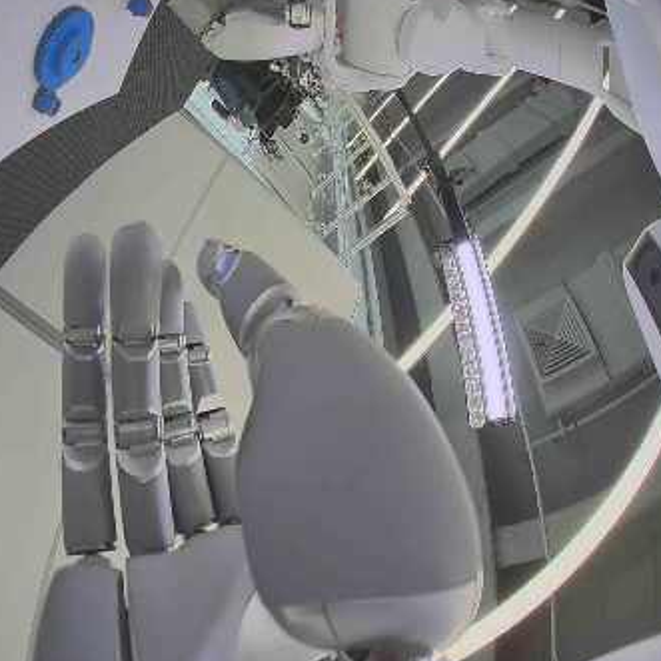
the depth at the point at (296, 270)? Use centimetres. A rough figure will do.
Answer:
Somewhere near 140cm.
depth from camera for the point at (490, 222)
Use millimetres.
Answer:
That's 2896mm.
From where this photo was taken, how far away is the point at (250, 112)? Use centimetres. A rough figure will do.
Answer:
It's about 158cm away.
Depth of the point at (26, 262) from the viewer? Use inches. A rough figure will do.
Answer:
Depth: 18in.
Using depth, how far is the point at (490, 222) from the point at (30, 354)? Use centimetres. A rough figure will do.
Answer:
Roughly 382cm in a straight line.
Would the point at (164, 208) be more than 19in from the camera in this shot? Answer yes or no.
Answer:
yes
